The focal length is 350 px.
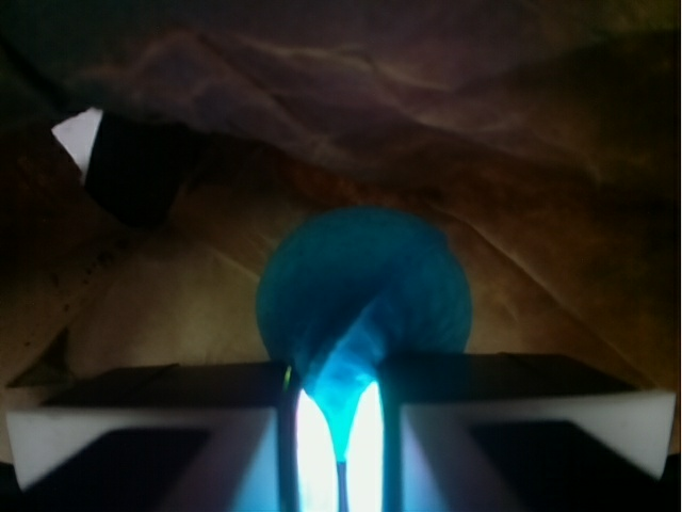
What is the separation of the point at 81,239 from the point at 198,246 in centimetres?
2.4

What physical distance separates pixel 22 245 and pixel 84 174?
0.019m

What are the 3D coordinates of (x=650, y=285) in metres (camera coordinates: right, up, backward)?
(0.057, -0.004, -0.057)

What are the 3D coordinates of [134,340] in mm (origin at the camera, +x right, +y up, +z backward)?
(-36, -15, -66)

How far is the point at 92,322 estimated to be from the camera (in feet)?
0.216

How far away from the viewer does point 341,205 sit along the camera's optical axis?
7.3 cm

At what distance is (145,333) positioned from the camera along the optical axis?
0.067 m

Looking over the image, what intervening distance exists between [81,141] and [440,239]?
7.3cm

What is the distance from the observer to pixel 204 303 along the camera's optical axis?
0.236ft

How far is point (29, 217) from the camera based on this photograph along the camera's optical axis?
66 millimetres

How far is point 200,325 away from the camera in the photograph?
0.230ft

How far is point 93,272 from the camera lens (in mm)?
71

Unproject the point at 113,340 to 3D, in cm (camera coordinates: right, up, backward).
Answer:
(-4.0, -1.5, -6.5)

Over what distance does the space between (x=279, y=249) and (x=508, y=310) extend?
0.050 m

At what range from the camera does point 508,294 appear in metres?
0.072

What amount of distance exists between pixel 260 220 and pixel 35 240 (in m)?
0.046

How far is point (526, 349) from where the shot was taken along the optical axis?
2.92 inches

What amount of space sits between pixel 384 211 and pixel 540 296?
1.40 inches
